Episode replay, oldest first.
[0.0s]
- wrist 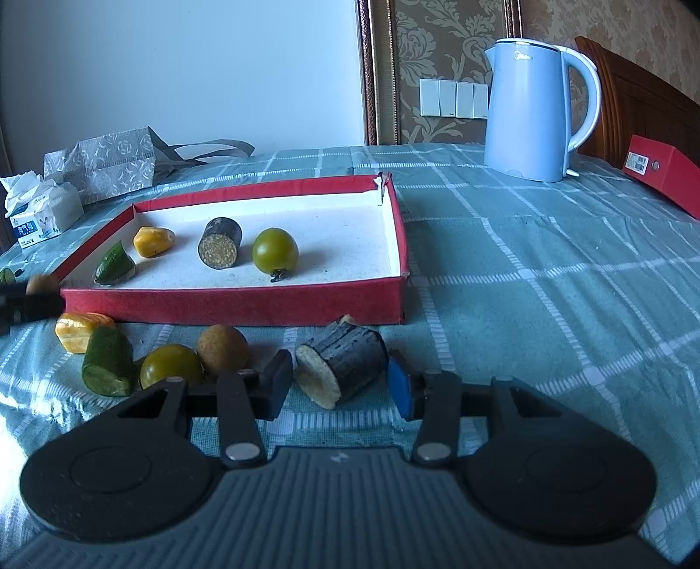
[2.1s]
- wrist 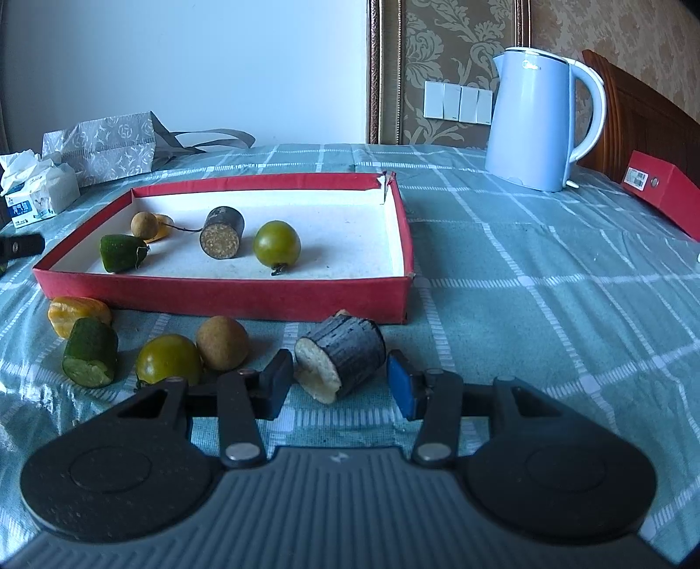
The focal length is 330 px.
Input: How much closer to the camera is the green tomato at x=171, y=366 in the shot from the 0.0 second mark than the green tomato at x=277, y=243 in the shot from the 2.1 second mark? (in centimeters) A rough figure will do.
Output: 9 cm
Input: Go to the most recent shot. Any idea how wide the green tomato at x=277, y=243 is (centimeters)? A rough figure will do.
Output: 4 cm
